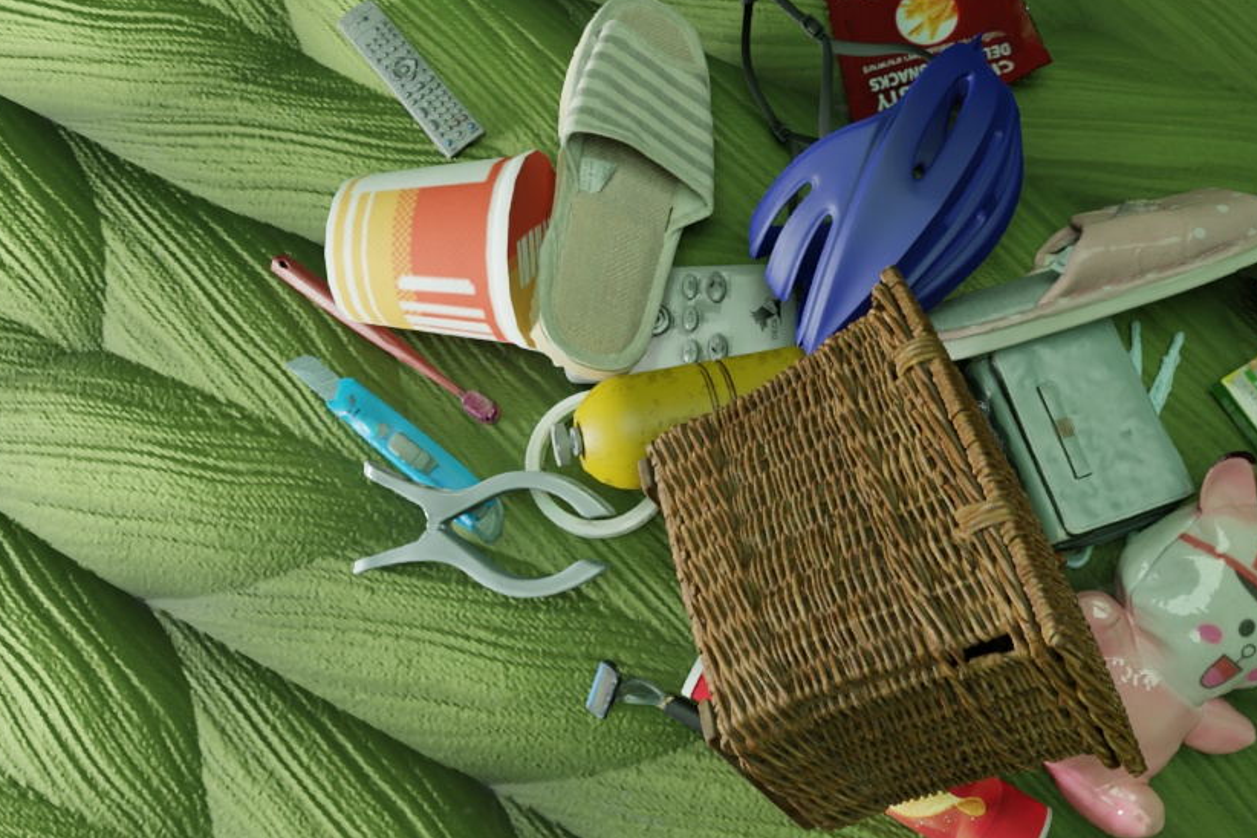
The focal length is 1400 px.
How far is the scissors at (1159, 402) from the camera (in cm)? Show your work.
Edges: (1140, 324), (1072, 568)
True size across the view ≈ 15.9 cm
Size in the image = √((1140 − 1072)² + (568 − 324)²) = 253 px
Distance = focal length × true size / size in the image = 1400 × 15.9 / 253 = 88.0 cm
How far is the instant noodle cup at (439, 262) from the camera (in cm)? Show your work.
Edges: (323, 248), (540, 248)
True size across the view ≈ 13.7 cm
Size in the image = 540 − 323 = 217 px
Distance = focal length × true size / size in the image = 1400 × 13.7 / 217 = 88.4 cm
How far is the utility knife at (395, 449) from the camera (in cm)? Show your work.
Edges: (307, 356), (499, 535)
True size across the view ≈ 17.0 cm
Size in the image = √((499 − 307)² + (535 − 356)²) = 262 px
Distance = focal length × true size / size in the image = 1400 × 17.0 / 262 = 90.8 cm
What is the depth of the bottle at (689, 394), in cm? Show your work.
Edges: (614, 488), (791, 345)
True size across the view ≈ 13.8 cm
Size in the image = √((791 − 614)² + (488 − 345)²) = 228 px
Distance = focal length × true size / size in the image = 1400 × 13.8 / 228 = 84.7 cm
